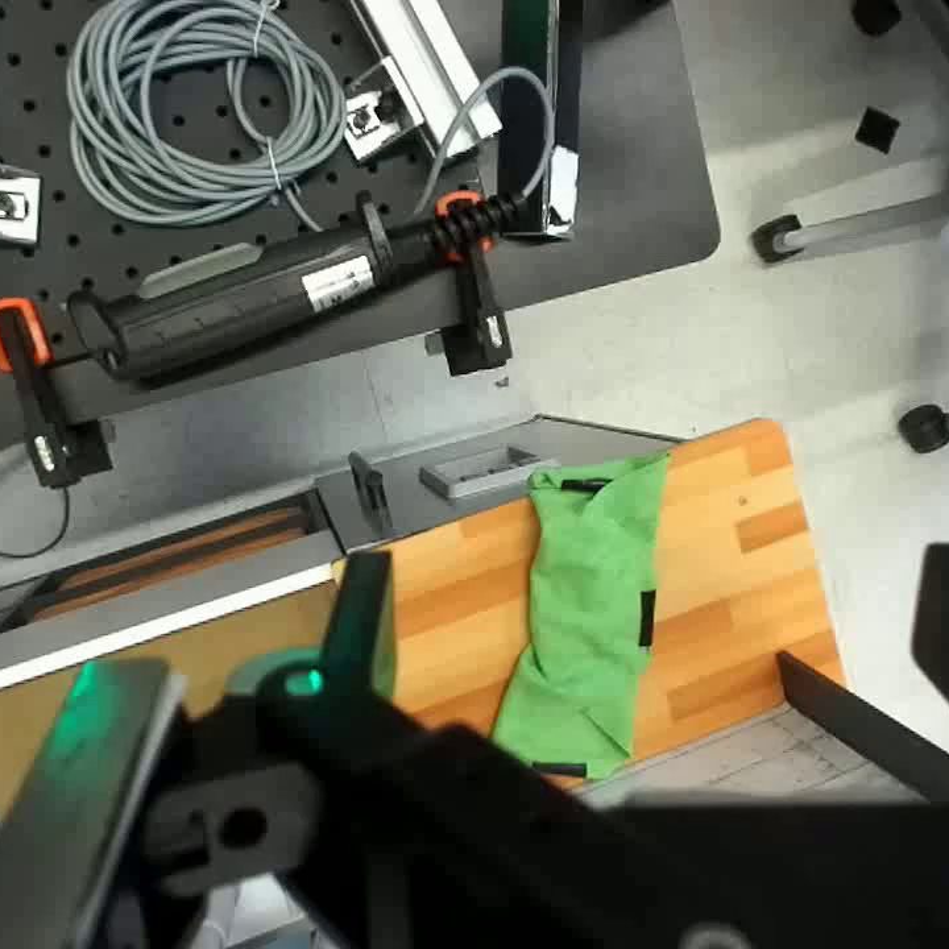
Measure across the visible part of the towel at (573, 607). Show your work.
Physical span: about 10.3 cm
Edge pixels: (529, 601), (653, 620)
Apparent span = sqrt((653 - 529)^2 + (620 - 601)^2) = 125 px
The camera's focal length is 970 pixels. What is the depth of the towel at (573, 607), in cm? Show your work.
Distance = focal length * physical span / apparent span = 970 * 10.3 / 125 = 79.9 cm
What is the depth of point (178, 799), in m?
0.105
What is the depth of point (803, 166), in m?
1.446
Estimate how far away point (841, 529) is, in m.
1.545
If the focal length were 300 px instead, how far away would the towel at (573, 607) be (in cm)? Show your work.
Distance = focal length * physical span / apparent span = 300 * 10.3 / 125 = 24.7 cm
